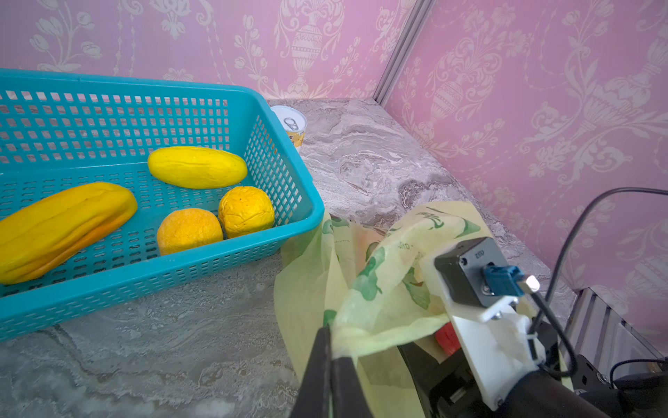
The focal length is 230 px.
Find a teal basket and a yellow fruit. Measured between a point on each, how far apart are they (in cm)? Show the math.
Teal basket: at (84, 126), depth ≈ 29.4 cm
Yellow fruit: at (191, 167), depth ≈ 31.5 cm
Difference in the image plane ≈ 13.0 cm
Depth difference = 31.5 − 29.4 = 2.1 cm
Total distance = √(difference in the image plane² + depth difference²) = √(13.0² + 2.1²) = 13.2 cm
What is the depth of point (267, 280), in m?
0.305
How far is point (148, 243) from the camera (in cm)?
28.4
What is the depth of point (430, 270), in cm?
15.4
